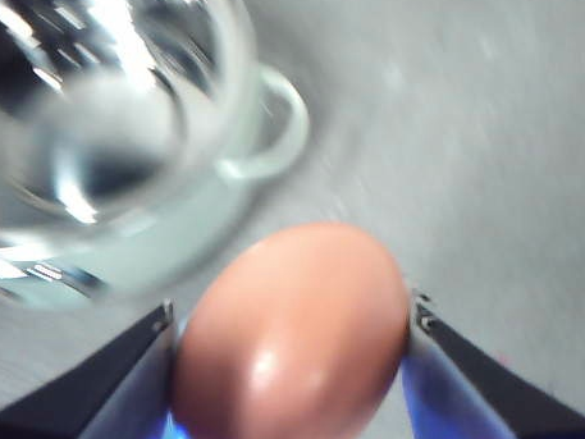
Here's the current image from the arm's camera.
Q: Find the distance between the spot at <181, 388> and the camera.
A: 4.4 inches.
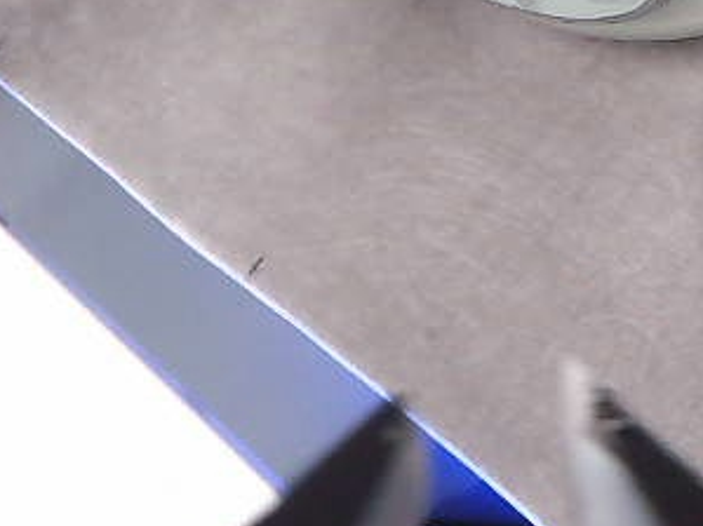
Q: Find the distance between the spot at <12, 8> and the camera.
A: 23.3 inches.
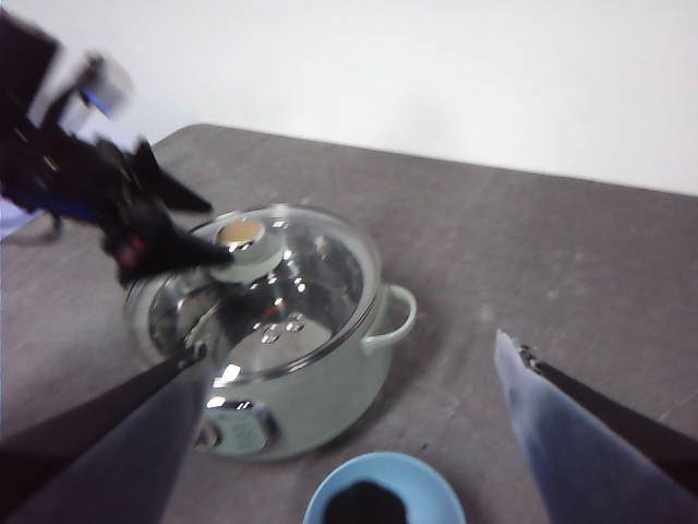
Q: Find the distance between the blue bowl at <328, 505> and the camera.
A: 15.5 inches.
